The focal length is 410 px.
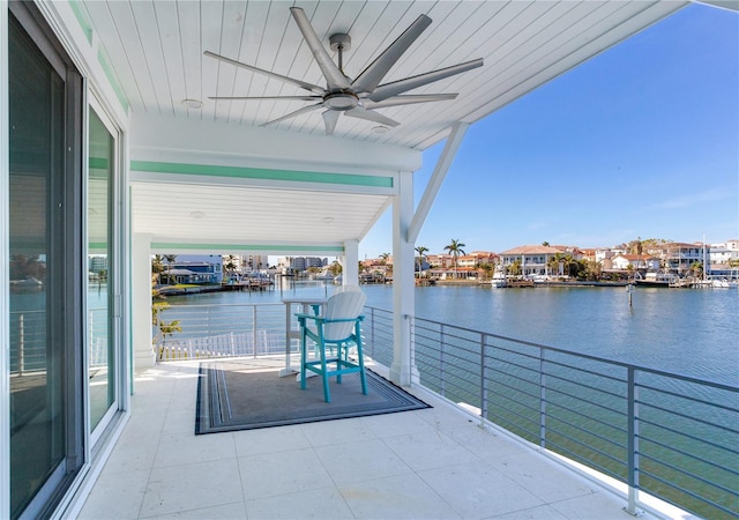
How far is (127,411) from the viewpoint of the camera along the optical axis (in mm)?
3244

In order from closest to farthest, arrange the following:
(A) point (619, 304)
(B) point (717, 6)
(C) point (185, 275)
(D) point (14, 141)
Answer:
(D) point (14, 141), (B) point (717, 6), (A) point (619, 304), (C) point (185, 275)

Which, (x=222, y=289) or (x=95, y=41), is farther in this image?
(x=222, y=289)

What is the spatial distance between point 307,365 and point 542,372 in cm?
234

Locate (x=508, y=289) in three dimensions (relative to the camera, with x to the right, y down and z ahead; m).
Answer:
(7.66, 1.62, 22.78)

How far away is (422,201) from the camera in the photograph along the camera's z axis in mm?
4184

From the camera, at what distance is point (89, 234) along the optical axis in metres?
2.37

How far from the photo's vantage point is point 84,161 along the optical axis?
2174 mm

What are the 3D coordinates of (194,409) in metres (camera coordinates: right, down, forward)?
(-1.51, 1.29, 3.56)

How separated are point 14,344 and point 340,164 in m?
3.34

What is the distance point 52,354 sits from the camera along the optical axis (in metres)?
1.80

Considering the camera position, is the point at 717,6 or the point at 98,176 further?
the point at 98,176

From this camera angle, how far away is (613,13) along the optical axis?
7.00 ft

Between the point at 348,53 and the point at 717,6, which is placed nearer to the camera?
the point at 717,6

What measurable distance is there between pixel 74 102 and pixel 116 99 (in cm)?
88

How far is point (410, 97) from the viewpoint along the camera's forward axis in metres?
2.40

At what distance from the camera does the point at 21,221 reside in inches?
57.6

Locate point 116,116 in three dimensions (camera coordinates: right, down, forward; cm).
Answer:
(-177, -101, 290)

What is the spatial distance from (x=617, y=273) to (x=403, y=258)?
19.2m

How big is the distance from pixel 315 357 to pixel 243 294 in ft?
56.4

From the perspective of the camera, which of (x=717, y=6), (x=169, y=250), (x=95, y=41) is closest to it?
(x=717, y=6)

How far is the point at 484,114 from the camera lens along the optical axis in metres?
3.56

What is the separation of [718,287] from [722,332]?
5224mm
